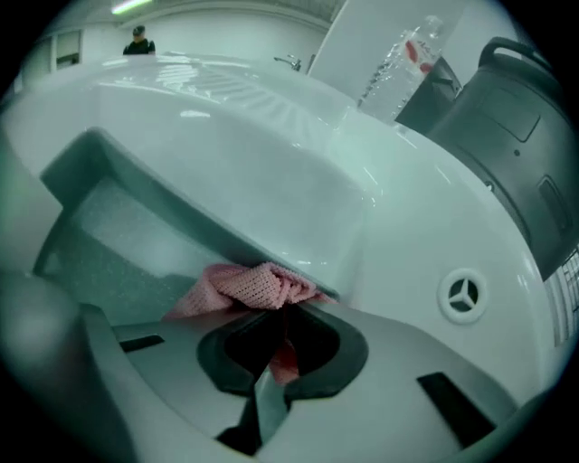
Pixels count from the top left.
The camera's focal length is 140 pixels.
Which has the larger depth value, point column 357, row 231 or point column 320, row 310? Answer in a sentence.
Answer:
Comparing how far point column 357, row 231 and point column 320, row 310 are from the camera, the farther is point column 357, row 231.
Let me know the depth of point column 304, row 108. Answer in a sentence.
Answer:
The estimated depth of point column 304, row 108 from the camera is 18.4 centimetres.
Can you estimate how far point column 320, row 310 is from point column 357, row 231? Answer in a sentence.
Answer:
The real-world distance between point column 357, row 231 and point column 320, row 310 is approximately 7.3 centimetres.
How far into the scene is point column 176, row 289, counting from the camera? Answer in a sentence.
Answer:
The range from the camera to point column 176, row 289 is 6.7 centimetres.
